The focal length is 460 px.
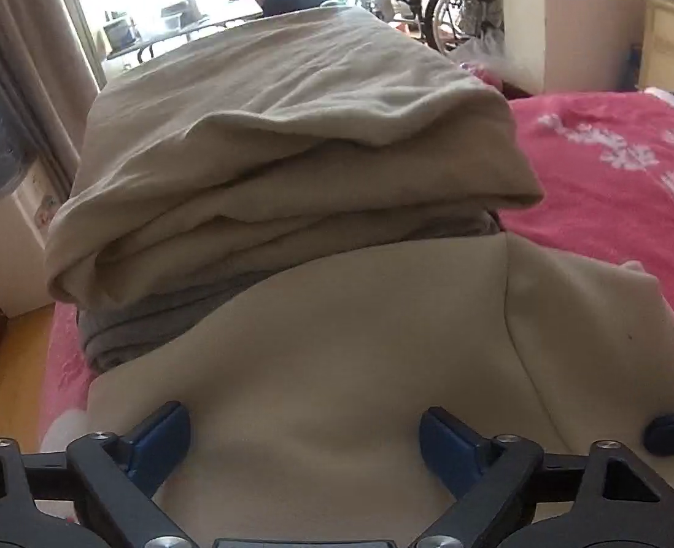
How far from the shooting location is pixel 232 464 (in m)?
0.133

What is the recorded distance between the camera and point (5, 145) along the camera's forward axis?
0.922 meters

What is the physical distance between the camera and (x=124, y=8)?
1.511 metres

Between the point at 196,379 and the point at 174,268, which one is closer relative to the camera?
the point at 196,379

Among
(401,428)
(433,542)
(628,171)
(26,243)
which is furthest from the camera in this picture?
(26,243)

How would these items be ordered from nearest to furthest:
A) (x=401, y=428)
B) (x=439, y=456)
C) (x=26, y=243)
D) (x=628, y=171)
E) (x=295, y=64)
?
1. (x=439, y=456)
2. (x=401, y=428)
3. (x=295, y=64)
4. (x=628, y=171)
5. (x=26, y=243)

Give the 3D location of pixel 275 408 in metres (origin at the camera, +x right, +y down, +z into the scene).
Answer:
(-0.021, 0.045, 0.149)

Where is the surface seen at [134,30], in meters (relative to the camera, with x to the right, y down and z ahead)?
(-0.745, -0.941, 1.436)

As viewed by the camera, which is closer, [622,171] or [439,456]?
[439,456]

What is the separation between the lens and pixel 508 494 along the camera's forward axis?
7.5 cm

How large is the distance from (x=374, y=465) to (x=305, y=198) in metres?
0.097

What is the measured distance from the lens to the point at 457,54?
1744mm

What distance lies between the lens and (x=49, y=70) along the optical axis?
1.013m

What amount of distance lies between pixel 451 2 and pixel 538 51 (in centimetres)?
47.4

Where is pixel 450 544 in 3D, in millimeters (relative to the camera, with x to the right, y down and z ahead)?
(19, 42, 61)

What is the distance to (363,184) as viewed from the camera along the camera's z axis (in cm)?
16.9

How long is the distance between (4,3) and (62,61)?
26.6 cm

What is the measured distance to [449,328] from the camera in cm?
16.0

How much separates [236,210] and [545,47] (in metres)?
1.659

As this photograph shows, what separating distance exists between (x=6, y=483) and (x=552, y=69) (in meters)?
1.823

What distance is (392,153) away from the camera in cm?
16.9

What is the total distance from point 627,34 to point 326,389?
73.50 inches

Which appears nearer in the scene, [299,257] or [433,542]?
[433,542]
